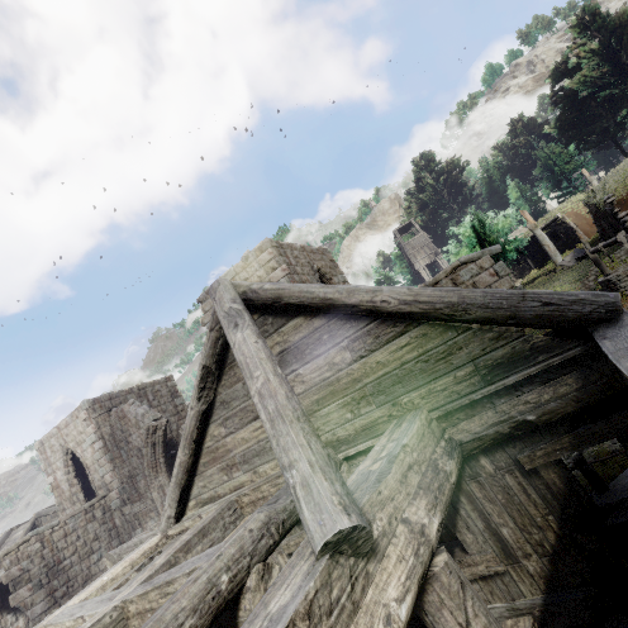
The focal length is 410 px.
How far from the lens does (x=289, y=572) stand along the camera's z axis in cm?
297

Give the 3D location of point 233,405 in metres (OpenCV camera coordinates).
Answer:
(-1.47, 1.65, 7.23)

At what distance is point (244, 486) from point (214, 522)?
2.62 ft

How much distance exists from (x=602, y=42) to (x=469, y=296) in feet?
142

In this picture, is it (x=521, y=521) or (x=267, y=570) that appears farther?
(x=521, y=521)

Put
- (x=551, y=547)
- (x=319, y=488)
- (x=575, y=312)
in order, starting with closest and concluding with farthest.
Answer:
(x=319, y=488) < (x=575, y=312) < (x=551, y=547)

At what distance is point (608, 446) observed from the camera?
1039 centimetres

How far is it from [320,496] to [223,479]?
5.17 metres

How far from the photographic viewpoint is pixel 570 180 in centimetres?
4727

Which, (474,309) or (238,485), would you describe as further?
(238,485)

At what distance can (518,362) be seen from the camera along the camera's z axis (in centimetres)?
507

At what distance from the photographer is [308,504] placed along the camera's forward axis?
10.1 ft

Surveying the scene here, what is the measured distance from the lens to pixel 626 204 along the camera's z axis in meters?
18.9

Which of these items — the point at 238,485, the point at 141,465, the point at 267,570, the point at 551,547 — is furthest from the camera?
the point at 141,465

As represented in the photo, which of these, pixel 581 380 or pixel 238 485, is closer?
pixel 581 380

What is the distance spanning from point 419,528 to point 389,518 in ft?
1.10

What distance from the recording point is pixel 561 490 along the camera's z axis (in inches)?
208

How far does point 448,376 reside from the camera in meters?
5.46

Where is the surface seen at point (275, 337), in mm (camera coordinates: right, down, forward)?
(-661, 384, 6623)

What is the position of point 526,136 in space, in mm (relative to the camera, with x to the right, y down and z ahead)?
(25340, -21533, 50763)

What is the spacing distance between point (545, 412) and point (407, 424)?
1.58 m

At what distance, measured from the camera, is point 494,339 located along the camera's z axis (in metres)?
5.15

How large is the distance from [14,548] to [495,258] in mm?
33996
